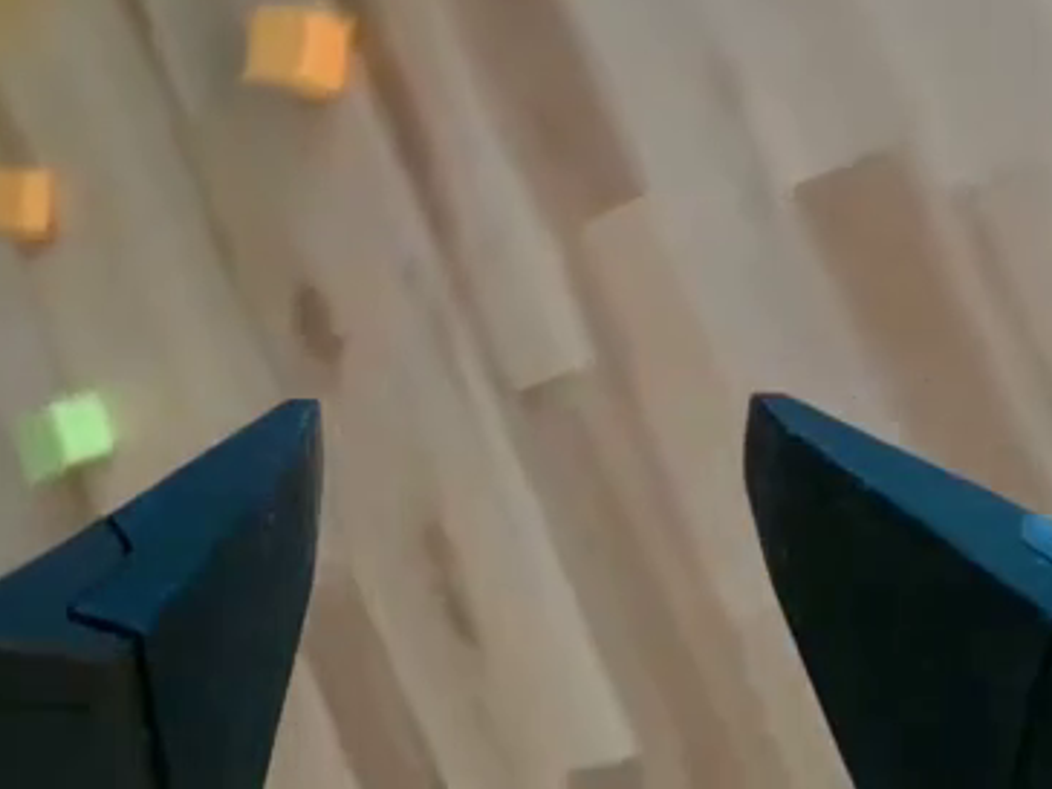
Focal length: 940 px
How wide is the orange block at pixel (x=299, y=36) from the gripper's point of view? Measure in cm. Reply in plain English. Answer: The estimated width of the orange block at pixel (x=299, y=36) is 4.1 centimetres.
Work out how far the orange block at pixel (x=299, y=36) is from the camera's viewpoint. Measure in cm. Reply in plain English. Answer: In this image, the depth of the orange block at pixel (x=299, y=36) is roughly 36.5 centimetres.
